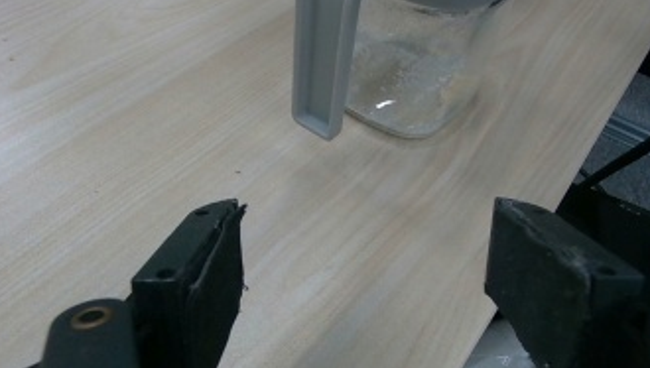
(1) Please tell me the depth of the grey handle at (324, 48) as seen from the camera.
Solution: 151 mm
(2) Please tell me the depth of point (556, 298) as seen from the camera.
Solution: 72 mm
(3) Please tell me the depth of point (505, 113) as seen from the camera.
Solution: 222 mm
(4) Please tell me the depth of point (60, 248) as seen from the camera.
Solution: 165 mm
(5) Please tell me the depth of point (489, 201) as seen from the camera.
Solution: 188 mm
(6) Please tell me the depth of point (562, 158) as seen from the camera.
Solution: 205 mm
